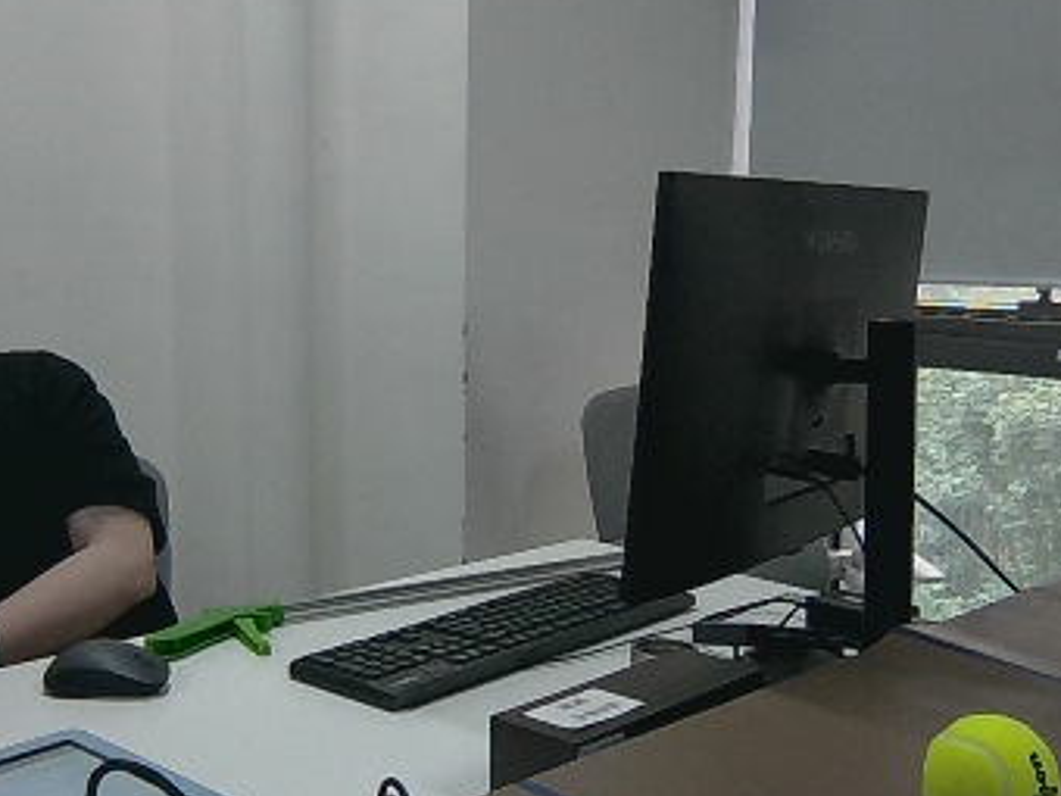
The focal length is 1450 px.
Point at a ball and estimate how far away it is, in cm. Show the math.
Location: (987, 766)
Edges: (922, 785), (1059, 785)
Apparent span = 1059 - 922 = 137 px
Actual span ≈ 6.6 cm
Distance = focal length × actual span / apparent span = 1450 × 6.6 / 137 = 69.9 cm
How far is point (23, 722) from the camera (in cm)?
118.3
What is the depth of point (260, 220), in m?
2.656
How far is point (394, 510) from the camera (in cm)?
259.2
